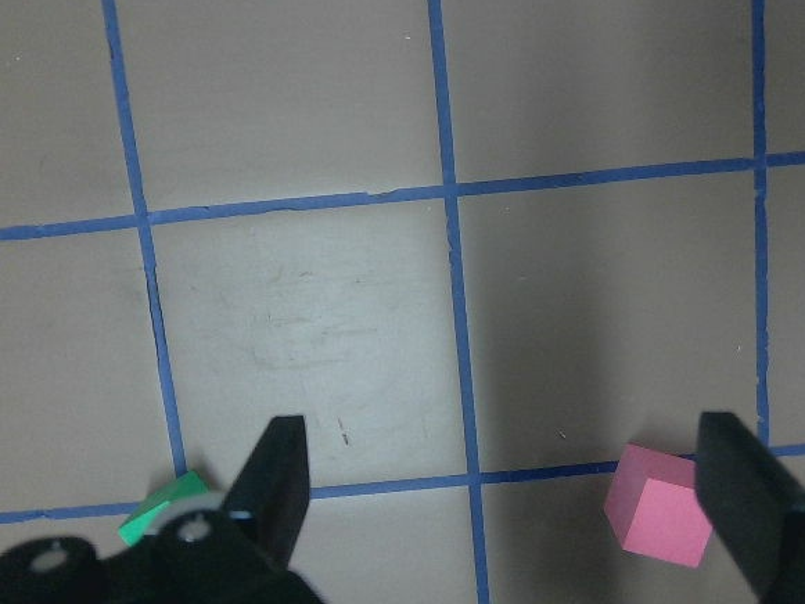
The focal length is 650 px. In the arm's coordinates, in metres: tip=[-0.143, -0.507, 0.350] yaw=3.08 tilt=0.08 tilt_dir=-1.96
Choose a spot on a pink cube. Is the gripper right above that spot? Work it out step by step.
Pink cube: at (657, 517)
Spot straight below the gripper: (468, 259)
Gap right in the image: about 0.138 m
Gap up in the image: about -0.190 m
Image right, in the arm's axes = (cos(yaw), sin(yaw)) = (cos(3.08), sin(3.08)) = (-0.998, 0.062)
Image up, in the arm's axes = (-sin(yaw), cos(yaw)) = (-0.062, -0.998)
Move = gap right * image right + gap up * image up = 0.138 * (-0.998, 0.062) + (-0.190) * (-0.062, -0.998) = (-0.126, 0.198) m
Goal = tip + move = (-0.143, -0.507) + (-0.126, 0.198) = (-0.269, -0.309) m
Distance to move = sqrt((-0.126)^2 + 0.198^2) = 0.235 m
Lined up (within 0.02 m)? 0.235 >= 0.02, so no
